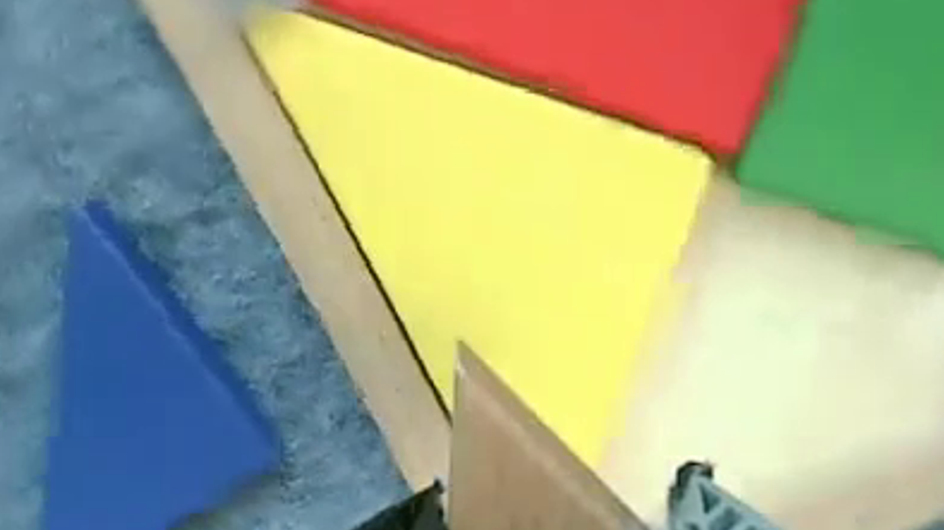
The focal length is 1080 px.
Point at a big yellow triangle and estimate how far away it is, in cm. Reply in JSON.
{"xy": [518, 221], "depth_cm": 14.9}
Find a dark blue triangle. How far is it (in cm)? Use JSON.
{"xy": [161, 432], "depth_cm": 15.9}
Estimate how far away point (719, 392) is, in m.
0.161
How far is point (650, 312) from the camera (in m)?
0.151
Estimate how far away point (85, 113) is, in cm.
15.6
